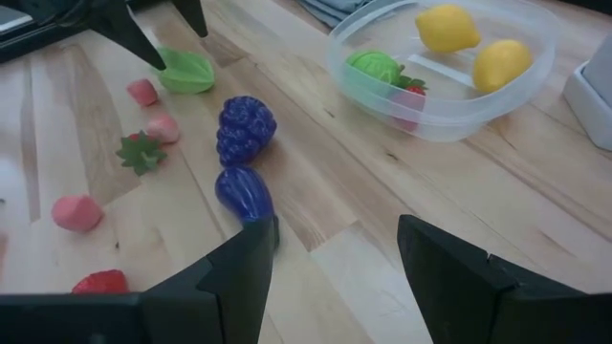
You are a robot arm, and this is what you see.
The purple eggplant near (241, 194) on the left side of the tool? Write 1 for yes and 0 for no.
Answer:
1
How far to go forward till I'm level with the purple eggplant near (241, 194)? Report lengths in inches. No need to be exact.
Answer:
About 4 in.
